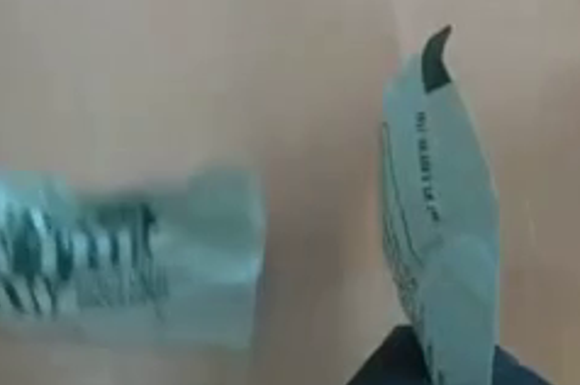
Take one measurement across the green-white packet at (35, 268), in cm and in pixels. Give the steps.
Physical size ≈ 2.1 cm
Edges: (29, 329), (46, 179)
Size in the image = √((46 - 29)² + (329 - 179)²) = 151 px
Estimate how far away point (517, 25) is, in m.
0.125
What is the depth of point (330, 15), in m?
0.121
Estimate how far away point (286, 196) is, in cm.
11.7
